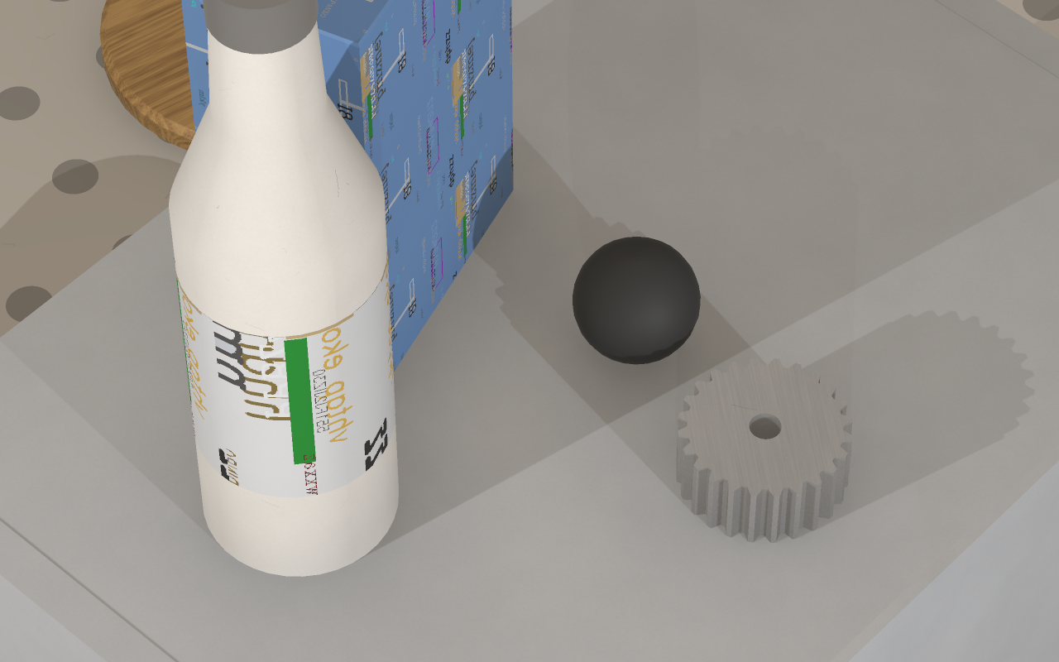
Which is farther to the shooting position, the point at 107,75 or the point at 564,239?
the point at 107,75

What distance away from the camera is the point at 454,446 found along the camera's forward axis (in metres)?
1.218

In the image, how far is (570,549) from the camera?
1193 mm

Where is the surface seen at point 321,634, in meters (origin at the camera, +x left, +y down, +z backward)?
(0.062, 0.090, -1.174)

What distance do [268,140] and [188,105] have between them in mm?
621

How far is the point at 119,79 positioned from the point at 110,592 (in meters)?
0.533

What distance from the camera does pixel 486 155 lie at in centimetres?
124.3

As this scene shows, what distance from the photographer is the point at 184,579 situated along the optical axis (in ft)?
3.892

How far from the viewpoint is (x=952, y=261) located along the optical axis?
1263 mm

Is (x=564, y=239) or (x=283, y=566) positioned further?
(x=564, y=239)

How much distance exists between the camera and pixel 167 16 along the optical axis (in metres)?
1.702

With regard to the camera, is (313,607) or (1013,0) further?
(1013,0)

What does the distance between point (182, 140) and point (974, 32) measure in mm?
450

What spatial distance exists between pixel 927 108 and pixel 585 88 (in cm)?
11.3

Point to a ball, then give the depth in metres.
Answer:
[636, 300], 1.208 metres

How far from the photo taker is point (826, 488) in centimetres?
118.8

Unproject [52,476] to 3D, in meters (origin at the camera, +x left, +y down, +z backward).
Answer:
(0.146, 0.045, -1.211)

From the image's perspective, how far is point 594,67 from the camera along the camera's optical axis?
4.320 feet
